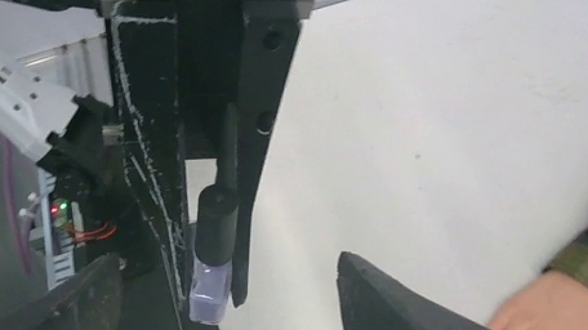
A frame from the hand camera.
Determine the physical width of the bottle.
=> 15 millimetres
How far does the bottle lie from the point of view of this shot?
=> 200 millimetres
